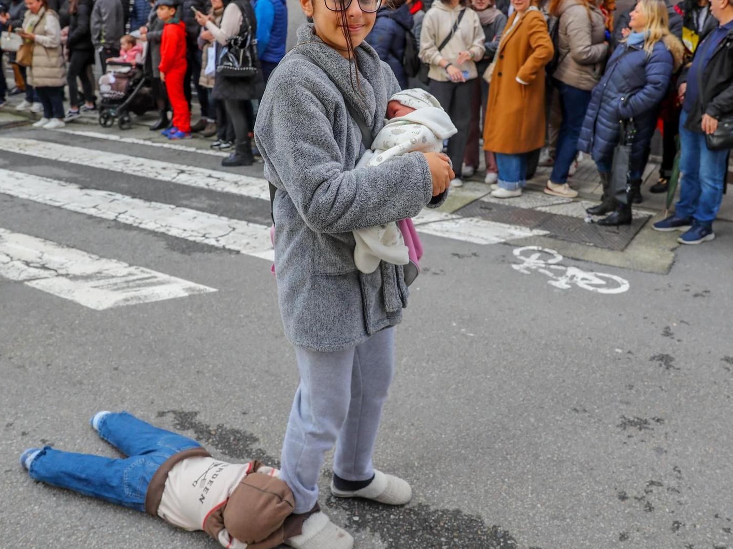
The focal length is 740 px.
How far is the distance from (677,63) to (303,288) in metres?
5.13

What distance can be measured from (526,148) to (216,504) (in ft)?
17.2

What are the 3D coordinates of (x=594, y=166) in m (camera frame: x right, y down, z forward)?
(2.63, -1.24, 8.49)

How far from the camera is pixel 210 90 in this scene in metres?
9.67

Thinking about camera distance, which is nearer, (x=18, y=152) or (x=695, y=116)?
(x=695, y=116)

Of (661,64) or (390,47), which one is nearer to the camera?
(661,64)

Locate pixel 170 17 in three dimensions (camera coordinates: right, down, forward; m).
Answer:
(-2.42, -3.19, 9.24)

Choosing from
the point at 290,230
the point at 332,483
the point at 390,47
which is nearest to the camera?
the point at 290,230

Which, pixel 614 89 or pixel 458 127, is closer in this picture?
pixel 614 89

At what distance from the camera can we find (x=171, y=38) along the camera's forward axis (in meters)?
9.16

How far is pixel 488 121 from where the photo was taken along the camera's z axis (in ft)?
23.1

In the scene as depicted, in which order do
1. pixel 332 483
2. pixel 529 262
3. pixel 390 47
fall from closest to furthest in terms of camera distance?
pixel 332 483
pixel 529 262
pixel 390 47

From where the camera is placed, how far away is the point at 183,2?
9.43 meters

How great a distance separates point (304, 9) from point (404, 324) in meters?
2.50

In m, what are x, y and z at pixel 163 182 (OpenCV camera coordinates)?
(-2.01, -0.91, 7.46)

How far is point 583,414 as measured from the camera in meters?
3.41

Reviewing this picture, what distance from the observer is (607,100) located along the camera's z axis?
19.7 ft

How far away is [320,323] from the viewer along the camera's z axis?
86.7 inches

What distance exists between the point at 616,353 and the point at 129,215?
13.8 feet

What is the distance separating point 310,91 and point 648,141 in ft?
16.2

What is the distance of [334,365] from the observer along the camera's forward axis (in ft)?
7.55

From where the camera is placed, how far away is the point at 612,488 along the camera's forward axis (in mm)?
2909

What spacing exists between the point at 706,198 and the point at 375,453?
4.07m
